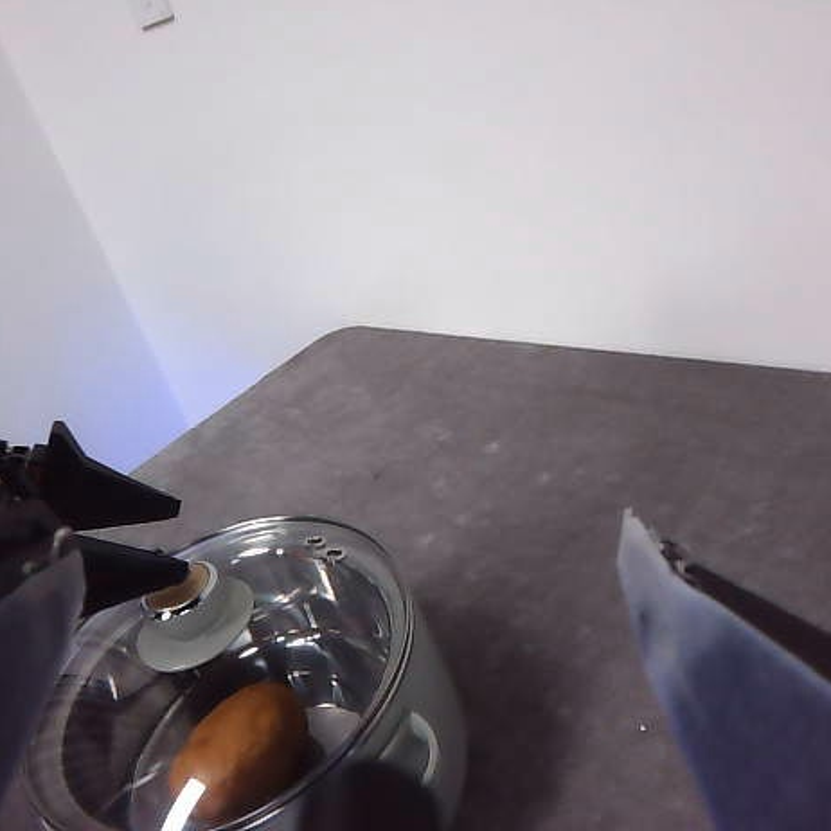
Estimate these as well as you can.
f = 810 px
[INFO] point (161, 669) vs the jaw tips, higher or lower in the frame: Lower
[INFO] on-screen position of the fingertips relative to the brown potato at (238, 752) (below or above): Above
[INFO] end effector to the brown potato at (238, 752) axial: 24.1 centimeters
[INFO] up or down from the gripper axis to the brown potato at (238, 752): Down
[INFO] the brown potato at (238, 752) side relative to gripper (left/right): Left
